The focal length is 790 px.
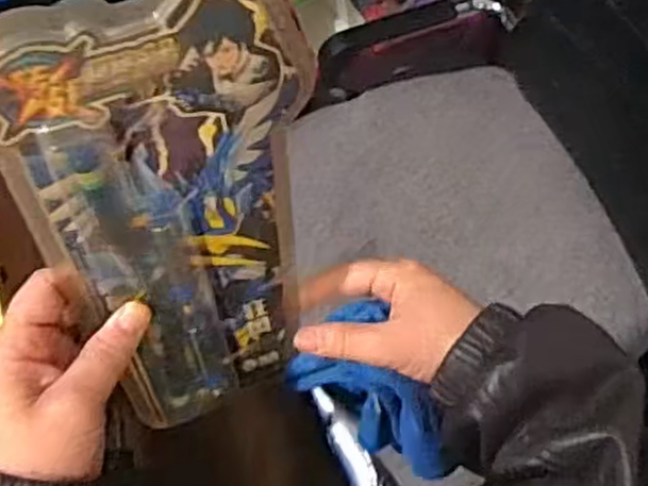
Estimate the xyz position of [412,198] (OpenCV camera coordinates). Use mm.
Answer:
(117, -59, 1032)

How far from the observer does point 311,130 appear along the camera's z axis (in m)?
1.03

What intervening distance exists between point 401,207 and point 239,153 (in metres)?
0.67

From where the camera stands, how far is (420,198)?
3.387ft

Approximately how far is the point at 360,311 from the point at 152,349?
0.12 meters

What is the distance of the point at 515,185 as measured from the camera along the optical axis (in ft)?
3.39

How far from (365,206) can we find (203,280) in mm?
623

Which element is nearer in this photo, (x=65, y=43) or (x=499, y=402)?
(x=65, y=43)

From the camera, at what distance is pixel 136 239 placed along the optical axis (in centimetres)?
38.3

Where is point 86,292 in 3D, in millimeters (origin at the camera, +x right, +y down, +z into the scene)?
(-118, 25, 400)

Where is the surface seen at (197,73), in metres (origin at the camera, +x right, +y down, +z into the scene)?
(-0.055, -0.074, 0.339)

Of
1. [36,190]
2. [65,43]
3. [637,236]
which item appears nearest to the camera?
[65,43]

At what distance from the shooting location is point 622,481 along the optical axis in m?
0.37

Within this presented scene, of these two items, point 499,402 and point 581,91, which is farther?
point 581,91

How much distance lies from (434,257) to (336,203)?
145 millimetres

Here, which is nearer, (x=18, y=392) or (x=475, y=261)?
(x=18, y=392)

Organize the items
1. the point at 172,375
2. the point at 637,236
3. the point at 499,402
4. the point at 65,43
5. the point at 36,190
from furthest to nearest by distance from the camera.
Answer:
1. the point at 637,236
2. the point at 172,375
3. the point at 499,402
4. the point at 36,190
5. the point at 65,43

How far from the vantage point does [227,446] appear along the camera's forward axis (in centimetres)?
129.7

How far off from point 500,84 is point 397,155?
17.8 centimetres

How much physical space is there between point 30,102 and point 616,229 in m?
0.83

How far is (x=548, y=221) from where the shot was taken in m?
1.02

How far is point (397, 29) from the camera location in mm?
1145

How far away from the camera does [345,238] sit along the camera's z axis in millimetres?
1019
